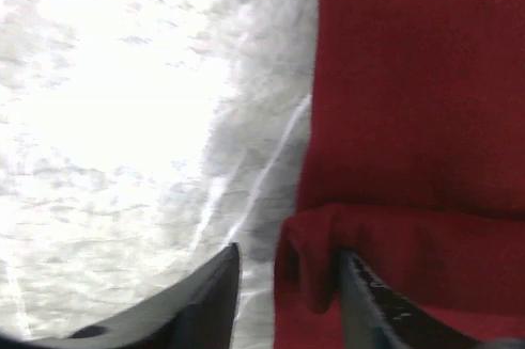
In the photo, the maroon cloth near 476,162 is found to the right of the gripper.
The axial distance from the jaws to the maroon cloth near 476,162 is 2.8 centimetres.
